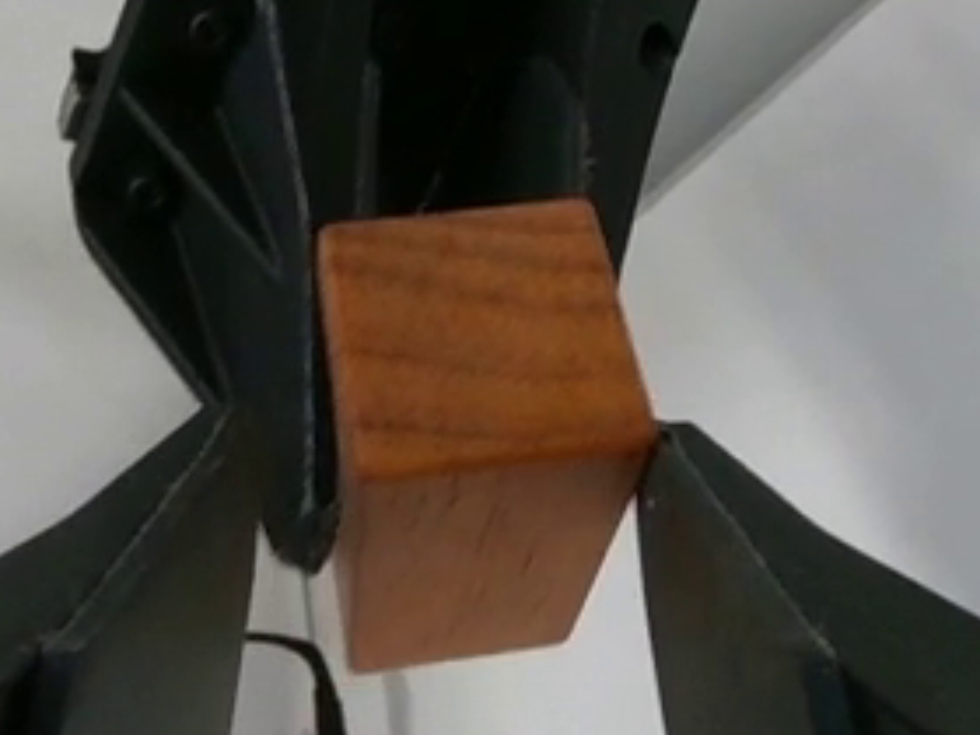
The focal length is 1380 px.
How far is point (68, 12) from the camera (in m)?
0.673
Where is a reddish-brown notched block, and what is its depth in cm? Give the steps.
Position in the image: (495, 425)
Endpoints: (340, 450), (653, 417)
Apparent size = √((653 − 340)² + (450 − 417)²) = 315 px
Actual size ≈ 3.1 cm
Distance = focal length × actual size / apparent size = 1380 × 3.1 / 315 = 13.6 cm
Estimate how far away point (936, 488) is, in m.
0.477
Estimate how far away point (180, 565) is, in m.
0.109
